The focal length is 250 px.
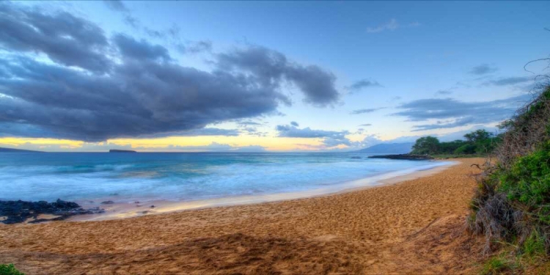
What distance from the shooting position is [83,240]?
7.52m

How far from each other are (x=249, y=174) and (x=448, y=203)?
2505cm

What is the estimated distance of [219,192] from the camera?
18250 mm

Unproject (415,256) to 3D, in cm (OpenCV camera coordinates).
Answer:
(272, 230, 489)

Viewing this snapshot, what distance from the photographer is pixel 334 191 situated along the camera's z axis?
1727 centimetres

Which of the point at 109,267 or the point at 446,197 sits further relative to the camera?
the point at 446,197

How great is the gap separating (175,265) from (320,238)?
3.54 metres

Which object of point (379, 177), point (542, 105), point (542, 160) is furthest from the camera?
point (379, 177)

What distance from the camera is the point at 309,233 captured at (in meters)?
7.14

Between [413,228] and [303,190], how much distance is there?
458 inches

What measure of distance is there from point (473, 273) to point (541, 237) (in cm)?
100

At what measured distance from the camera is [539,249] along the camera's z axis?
3.48 m

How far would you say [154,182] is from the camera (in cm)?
2569

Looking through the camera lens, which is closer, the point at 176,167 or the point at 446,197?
the point at 446,197

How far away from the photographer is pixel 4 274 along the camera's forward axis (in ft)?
12.2

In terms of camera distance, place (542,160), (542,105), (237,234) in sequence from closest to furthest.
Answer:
(542,160), (542,105), (237,234)

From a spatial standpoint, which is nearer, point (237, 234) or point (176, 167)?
point (237, 234)

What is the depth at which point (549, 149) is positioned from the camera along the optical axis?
3768mm

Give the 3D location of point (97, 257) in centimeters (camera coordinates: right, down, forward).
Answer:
(-398, 270, 567)

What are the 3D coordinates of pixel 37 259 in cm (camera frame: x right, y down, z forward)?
(-521, 268, 554)

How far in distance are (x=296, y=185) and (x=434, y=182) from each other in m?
10.1

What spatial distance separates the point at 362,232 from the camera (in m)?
7.11

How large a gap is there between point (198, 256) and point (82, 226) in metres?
7.00
